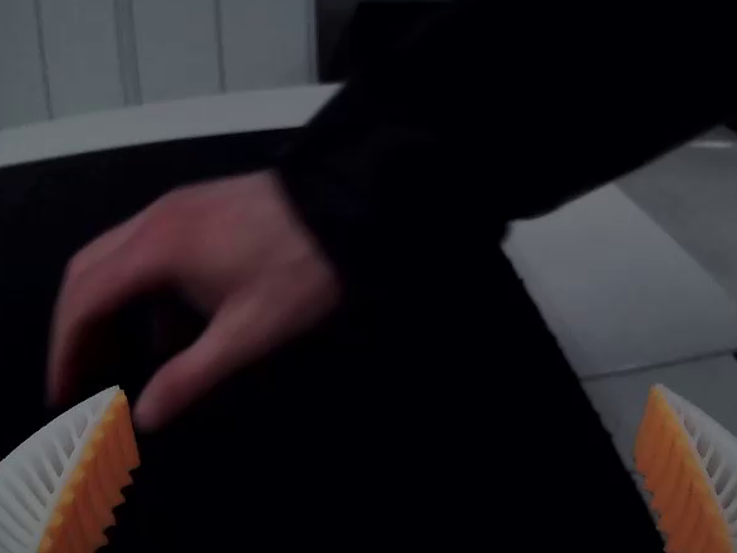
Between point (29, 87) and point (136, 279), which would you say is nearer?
point (136, 279)

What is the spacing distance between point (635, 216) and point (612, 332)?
220 millimetres

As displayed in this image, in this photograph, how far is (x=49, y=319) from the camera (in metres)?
0.487

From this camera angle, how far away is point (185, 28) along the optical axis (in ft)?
10.794

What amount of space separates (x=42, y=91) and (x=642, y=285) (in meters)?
3.615

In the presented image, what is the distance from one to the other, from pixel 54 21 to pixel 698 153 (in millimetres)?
3401

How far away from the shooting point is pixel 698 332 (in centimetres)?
47.9

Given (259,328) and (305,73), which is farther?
(305,73)

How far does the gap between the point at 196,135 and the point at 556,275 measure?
21.45 inches

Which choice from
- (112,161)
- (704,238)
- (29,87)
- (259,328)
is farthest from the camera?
(29,87)

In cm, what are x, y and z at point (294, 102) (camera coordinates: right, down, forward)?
(-11.2, -26.3, 101.6)

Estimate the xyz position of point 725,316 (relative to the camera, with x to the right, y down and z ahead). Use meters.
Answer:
(0.290, 0.030, 0.496)

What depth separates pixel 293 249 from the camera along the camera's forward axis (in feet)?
1.035

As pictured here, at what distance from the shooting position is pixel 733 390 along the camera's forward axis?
1.359 feet

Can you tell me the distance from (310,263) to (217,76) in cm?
340.1

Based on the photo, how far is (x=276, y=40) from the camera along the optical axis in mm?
3394

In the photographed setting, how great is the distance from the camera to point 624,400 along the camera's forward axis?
1.361 ft

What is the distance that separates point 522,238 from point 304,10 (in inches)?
120.22

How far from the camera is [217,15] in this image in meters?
3.279

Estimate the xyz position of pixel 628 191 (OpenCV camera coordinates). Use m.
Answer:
(1.024, -0.341, 2.560)

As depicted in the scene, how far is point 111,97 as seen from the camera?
3426 mm

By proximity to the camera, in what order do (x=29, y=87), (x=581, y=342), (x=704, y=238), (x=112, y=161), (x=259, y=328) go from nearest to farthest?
(x=259, y=328) → (x=581, y=342) → (x=112, y=161) → (x=704, y=238) → (x=29, y=87)

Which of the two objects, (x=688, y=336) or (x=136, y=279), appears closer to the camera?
(x=136, y=279)
